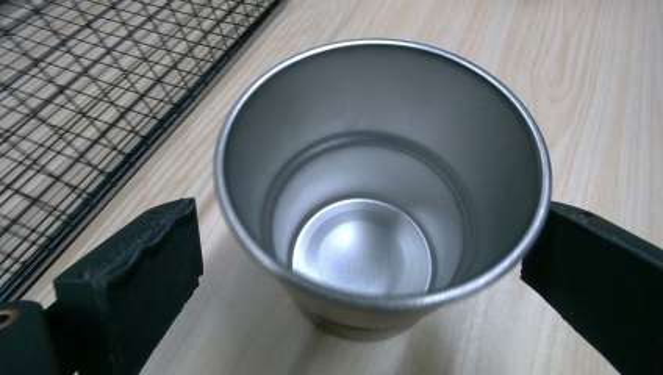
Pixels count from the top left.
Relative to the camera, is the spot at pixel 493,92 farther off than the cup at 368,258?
No
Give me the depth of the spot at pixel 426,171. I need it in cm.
Maybe 12.7 cm.
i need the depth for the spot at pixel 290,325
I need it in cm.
Around 14.0 cm.
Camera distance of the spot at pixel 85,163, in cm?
Around 18.4 cm.
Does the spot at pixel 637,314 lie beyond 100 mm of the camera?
No
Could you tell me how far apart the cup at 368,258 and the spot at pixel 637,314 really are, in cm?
~8.8 cm
